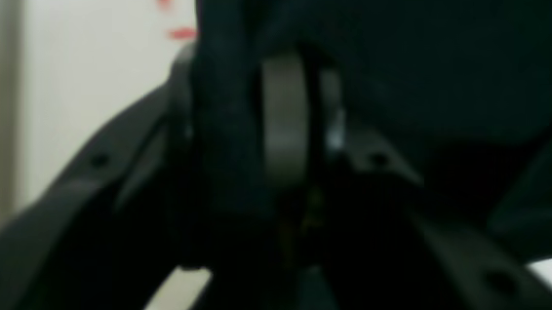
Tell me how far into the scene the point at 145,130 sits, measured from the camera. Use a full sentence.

The z-distance from the camera to the point at 145,130 is 9.5 centimetres.

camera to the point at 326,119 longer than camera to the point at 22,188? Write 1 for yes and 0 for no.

0

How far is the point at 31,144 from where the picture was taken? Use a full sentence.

The distance between the lens and the point at 31,144 is 42.0 centimetres.

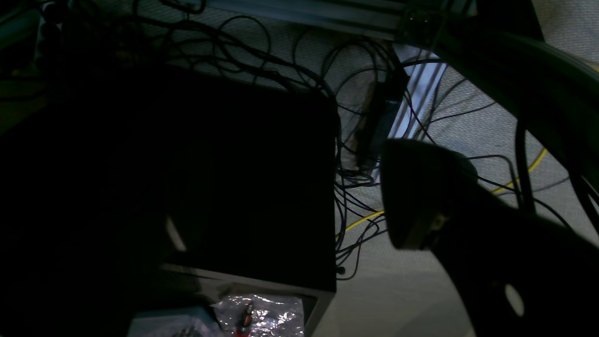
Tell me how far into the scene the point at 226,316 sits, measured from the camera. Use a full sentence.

The z-distance from the camera to the point at 226,316 is 30.0 centimetres.

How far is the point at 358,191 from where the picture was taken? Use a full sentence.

The distance between the lens and the point at 358,191 is 77.2 centimetres.

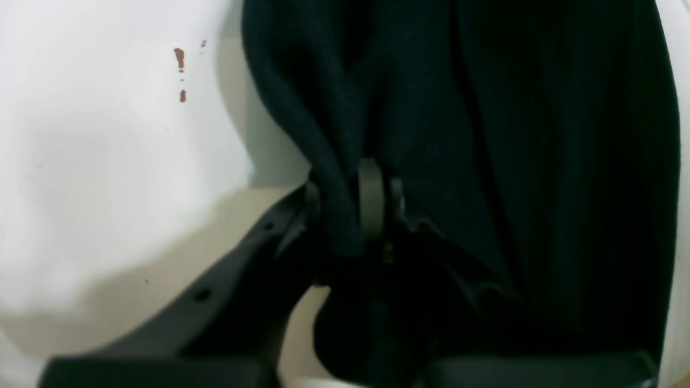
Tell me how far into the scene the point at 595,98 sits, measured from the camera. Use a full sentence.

The z-distance from the camera to the point at 595,98 is 12.9 centimetres.

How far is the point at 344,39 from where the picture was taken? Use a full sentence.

The distance between the lens and the point at 344,39 is 11.3 centimetres.

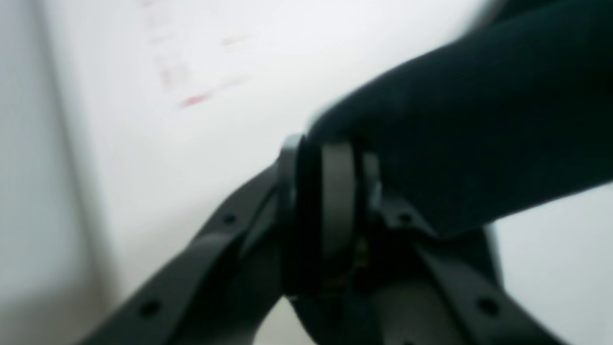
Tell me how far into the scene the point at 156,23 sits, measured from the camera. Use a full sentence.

The z-distance from the camera to the point at 156,23 is 39.8 centimetres.

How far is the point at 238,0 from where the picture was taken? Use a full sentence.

The distance between the lens and the point at 238,0 is 36.0 centimetres.

